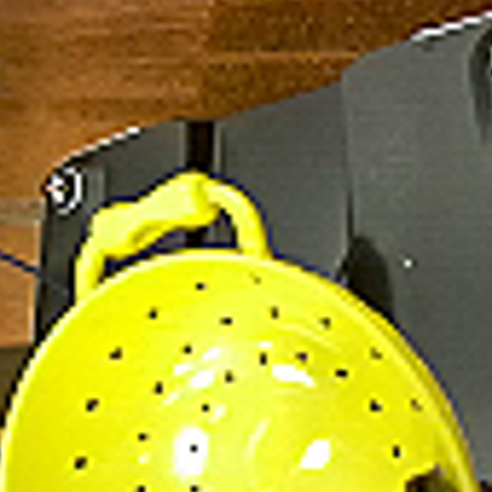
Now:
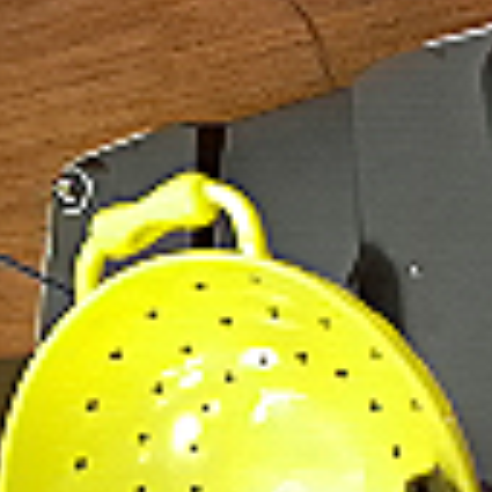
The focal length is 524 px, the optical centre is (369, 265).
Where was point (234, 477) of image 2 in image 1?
moved
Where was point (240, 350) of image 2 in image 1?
moved
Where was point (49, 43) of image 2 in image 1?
out of view
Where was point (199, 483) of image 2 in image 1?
moved
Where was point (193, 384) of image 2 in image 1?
moved
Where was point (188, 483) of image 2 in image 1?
moved
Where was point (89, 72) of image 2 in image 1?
out of view
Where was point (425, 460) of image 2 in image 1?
moved
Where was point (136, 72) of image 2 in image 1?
out of view
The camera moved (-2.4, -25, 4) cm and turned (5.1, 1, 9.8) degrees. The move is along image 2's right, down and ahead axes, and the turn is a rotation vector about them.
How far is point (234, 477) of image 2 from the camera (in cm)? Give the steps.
Same point in image 1: it moved, so can't triangulate
Depth by eye ≈ 14.3 cm
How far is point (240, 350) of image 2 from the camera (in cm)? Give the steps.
Same point in image 1: it moved, so can't triangulate
Depth by eye ≈ 14.8 cm
